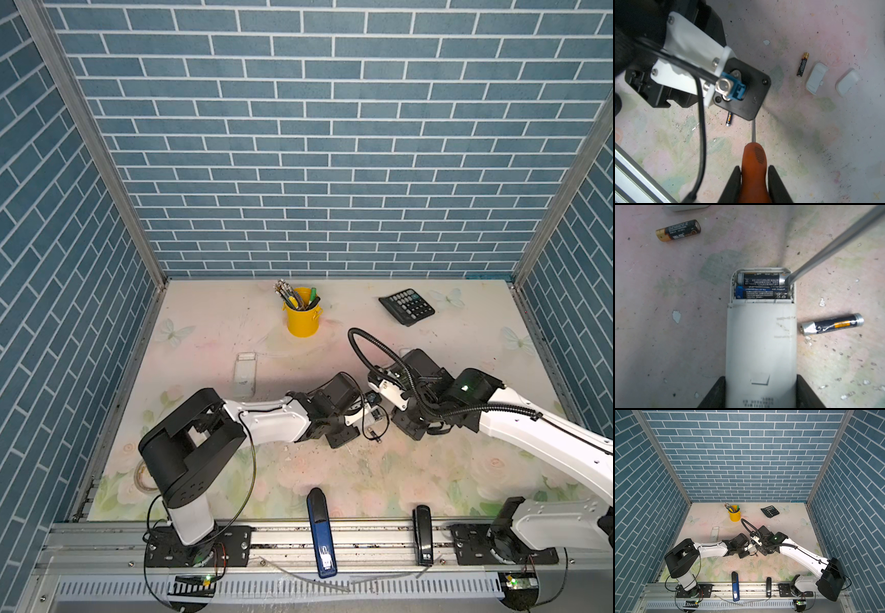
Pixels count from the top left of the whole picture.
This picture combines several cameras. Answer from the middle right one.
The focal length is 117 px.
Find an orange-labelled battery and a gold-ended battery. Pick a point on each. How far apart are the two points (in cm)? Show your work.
Orange-labelled battery: at (832, 324), depth ≈ 8.8 cm
Gold-ended battery: at (678, 230), depth ≈ 11.5 cm
Offset in the image plane ≈ 15.8 cm
Depth offset = 11.5 - 8.8 = 2.7 cm
Distance = √(offset in the image plane² + depth offset²) = √(15.8² + 2.7²) = 16.0 cm
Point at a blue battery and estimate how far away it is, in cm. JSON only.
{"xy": [760, 292], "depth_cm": 9.3}
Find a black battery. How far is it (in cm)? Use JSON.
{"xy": [760, 279], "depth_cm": 9.4}
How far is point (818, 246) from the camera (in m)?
0.101
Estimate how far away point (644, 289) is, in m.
0.128
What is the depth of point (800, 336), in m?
0.099
